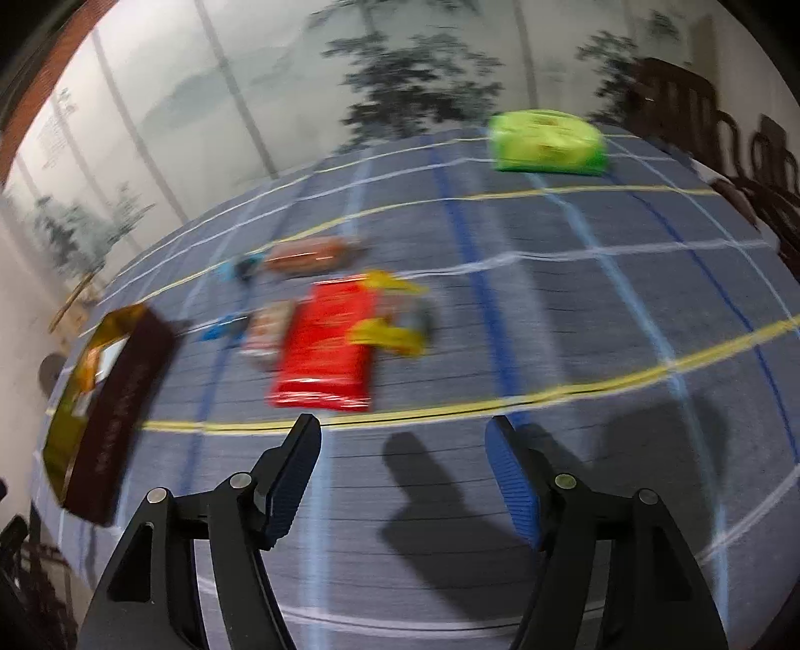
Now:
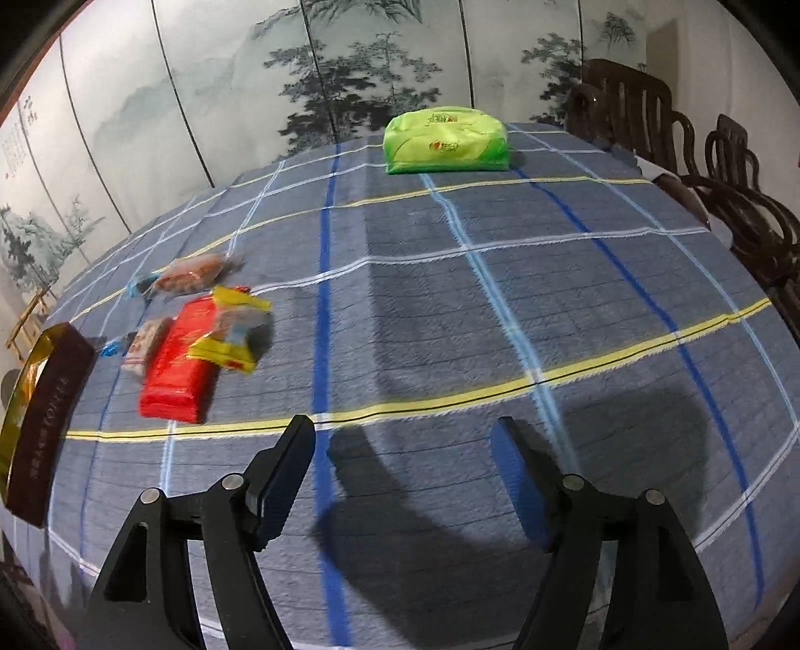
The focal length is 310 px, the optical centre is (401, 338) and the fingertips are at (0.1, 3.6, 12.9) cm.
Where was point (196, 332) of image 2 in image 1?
[345, 316]
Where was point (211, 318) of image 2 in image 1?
[363, 301]
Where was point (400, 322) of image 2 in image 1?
[564, 314]
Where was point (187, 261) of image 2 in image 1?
[293, 243]
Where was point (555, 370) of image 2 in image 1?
[680, 361]
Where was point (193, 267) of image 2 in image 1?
[311, 249]
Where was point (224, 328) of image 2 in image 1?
[388, 312]
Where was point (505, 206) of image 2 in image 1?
[613, 212]
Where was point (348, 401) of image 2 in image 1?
[538, 384]
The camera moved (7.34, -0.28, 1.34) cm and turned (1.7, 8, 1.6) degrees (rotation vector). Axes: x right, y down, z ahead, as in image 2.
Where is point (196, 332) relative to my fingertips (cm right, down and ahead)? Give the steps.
Match in image 1: (345, 316)
Lens distortion: too large to triangulate
Depth ≈ 17.4 cm
Right of the camera ≈ -13.7 cm
Down from the camera ≈ -0.4 cm
From the fingertips = (right, down, depth) − fingertips = (-13.7, -0.4, 17.4) − (0.1, 3.6, 12.9) = (-13.8, -4.0, 4.5) cm
Would the fingertips close on that exact spot? no
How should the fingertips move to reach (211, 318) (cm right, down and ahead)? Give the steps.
Match in image 1: (363, 301)
Lens distortion: too large to triangulate
Depth ≈ 18.2 cm
Right of the camera ≈ -12.9 cm
Down from the camera ≈ -1.4 cm
From the fingertips = (right, down, depth) − fingertips = (-12.9, -1.4, 18.2) − (0.1, 3.6, 12.9) = (-13.0, -5.0, 5.3) cm
Would the fingertips close on that exact spot? no
